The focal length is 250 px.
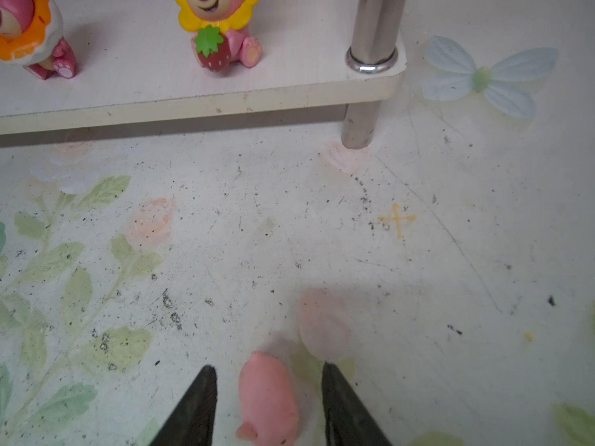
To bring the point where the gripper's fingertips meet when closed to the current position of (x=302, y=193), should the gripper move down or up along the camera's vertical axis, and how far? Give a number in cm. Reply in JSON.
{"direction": "up", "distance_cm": 7.7}

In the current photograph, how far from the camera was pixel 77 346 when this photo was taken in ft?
0.532

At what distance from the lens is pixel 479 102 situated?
0.237 m

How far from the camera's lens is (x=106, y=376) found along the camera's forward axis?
0.504 feet

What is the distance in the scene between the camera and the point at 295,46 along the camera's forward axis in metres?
0.178

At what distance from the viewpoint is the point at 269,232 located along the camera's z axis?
19.5cm

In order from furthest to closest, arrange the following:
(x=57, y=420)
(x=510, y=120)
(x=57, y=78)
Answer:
(x=510, y=120) > (x=57, y=78) > (x=57, y=420)

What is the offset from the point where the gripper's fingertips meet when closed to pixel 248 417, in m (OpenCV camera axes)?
(-0.013, 0.039, 0.031)

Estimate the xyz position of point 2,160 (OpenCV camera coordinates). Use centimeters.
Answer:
(-32.7, -6.6, 24.2)

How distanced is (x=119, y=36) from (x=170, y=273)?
193 mm

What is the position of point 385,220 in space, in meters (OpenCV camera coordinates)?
(0.064, 0.000, 0.195)

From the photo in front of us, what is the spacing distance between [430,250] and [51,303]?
0.292m

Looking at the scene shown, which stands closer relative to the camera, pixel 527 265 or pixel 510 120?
pixel 527 265

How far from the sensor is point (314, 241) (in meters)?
0.190

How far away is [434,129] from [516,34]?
13.4 centimetres

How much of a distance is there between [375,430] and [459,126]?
0.766 feet

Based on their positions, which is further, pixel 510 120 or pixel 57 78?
pixel 510 120

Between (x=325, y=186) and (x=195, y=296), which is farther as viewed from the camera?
(x=325, y=186)

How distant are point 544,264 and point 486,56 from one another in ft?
0.608

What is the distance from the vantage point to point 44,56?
16.3 centimetres

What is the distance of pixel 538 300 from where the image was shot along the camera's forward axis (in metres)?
0.170

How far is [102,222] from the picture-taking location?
0.204 m

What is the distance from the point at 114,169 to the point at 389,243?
256 mm

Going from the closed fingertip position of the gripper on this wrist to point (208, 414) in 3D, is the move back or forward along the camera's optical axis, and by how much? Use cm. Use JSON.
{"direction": "back", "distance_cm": 1.8}

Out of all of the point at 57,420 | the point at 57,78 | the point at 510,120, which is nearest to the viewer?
the point at 57,420

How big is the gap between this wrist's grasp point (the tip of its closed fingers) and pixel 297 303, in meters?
0.082

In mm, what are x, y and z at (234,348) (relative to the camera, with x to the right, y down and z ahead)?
(-43, 79, 160)
